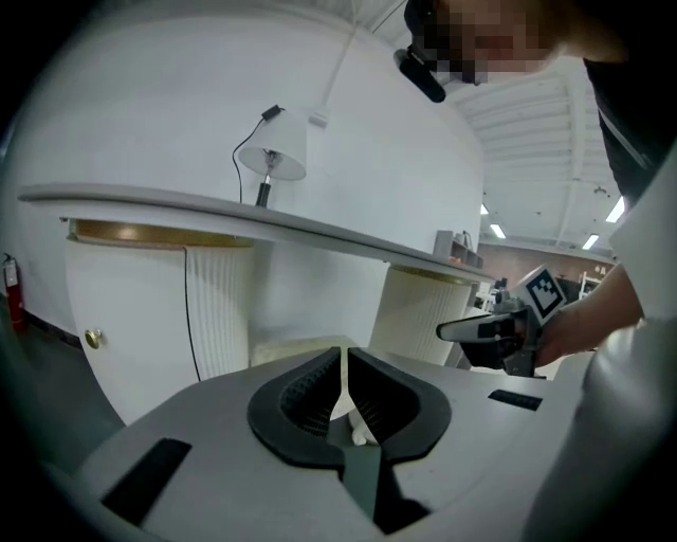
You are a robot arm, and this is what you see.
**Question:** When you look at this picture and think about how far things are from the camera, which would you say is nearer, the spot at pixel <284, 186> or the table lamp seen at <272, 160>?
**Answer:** the table lamp seen at <272, 160>

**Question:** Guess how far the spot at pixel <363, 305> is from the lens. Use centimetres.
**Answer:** about 89.7 cm

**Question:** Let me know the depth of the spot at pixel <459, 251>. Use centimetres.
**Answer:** about 116.1 cm

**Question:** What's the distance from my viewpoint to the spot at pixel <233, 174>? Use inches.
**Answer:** about 19.9 in

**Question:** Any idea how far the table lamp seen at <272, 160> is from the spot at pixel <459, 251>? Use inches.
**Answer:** about 56.4 in

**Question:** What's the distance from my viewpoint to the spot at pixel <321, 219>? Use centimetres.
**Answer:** about 69.3 cm

